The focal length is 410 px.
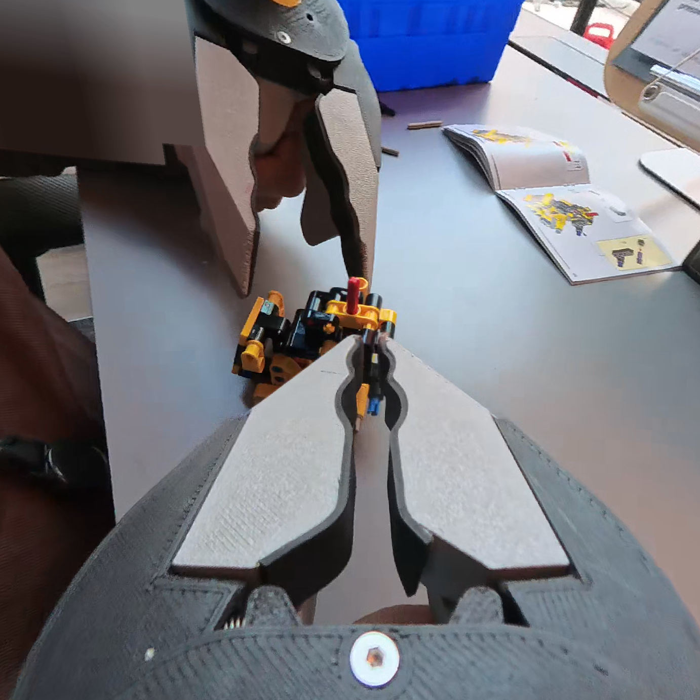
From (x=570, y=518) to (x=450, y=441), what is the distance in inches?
1.06

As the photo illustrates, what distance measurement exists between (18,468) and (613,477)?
0.879 ft

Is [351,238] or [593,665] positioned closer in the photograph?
[593,665]

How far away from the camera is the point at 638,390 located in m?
0.223

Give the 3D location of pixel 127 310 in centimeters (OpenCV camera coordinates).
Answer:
(-12.4, -2.0, 24.1)

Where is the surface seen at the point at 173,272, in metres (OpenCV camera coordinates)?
(-0.108, -0.046, 0.264)

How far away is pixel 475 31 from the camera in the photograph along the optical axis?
1.528ft

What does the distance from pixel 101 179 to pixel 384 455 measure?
29.8 centimetres

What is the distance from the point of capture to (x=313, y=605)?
14.7 centimetres

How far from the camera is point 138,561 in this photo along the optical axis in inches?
2.52

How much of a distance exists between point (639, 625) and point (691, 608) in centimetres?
15.5

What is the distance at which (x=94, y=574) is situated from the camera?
2.47 inches

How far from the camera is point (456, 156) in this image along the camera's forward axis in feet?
1.291

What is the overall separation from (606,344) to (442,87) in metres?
0.402

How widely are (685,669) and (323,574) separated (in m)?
0.053

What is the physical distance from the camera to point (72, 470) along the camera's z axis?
0.189 metres

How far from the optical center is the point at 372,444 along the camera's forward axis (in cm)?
19.3

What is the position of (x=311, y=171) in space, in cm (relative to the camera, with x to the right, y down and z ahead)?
(-1.9, -9.3, 22.6)

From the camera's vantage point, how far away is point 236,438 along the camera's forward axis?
0.090 metres
